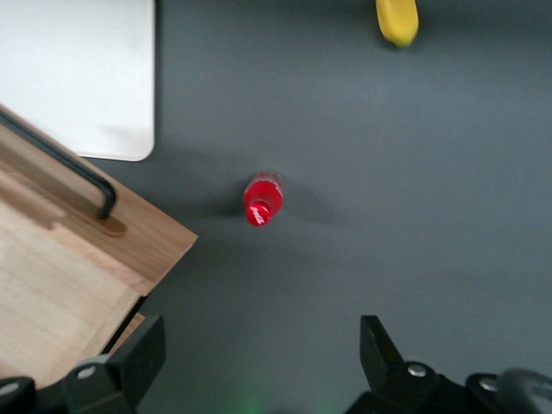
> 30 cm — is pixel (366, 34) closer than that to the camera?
nope
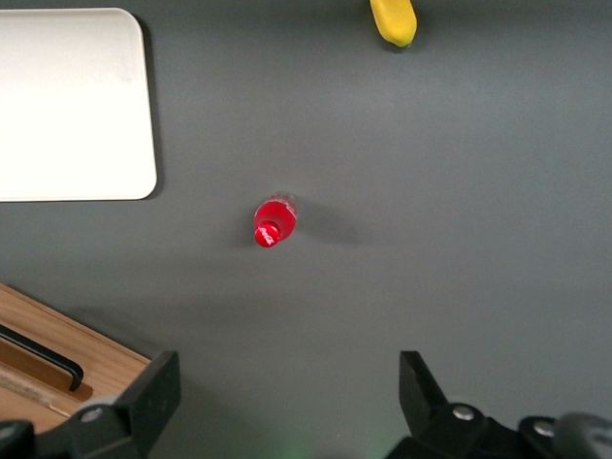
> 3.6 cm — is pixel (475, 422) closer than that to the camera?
nope
